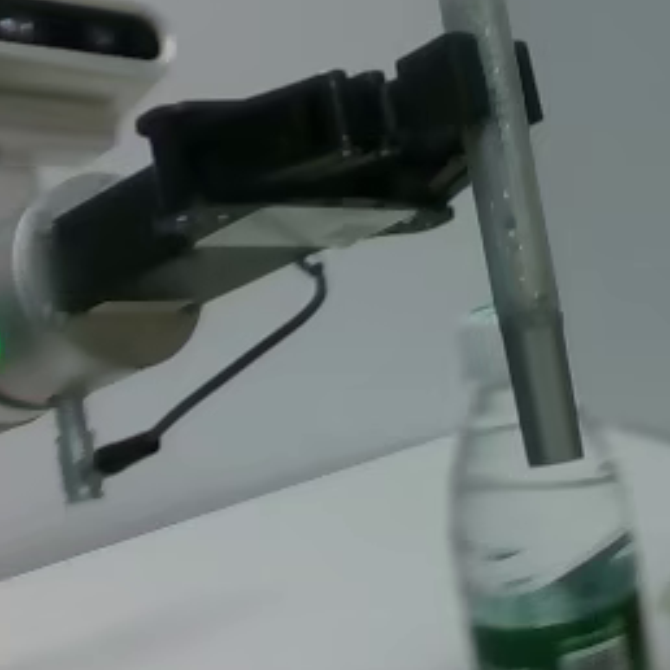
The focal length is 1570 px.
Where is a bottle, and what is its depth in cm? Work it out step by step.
Pixel: (541, 536)
Edge pixels: (463, 594), (637, 565)
Size in the image = sqrt((637 - 463)**2 + (594 - 565)**2) = 176 px
Physical size ~ 5.7 cm
Distance = focal length * physical size / size in the image = 1570 * 5.7 / 176 = 50.8 cm
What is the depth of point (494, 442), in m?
0.497
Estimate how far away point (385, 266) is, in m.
1.043
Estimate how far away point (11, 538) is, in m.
0.952
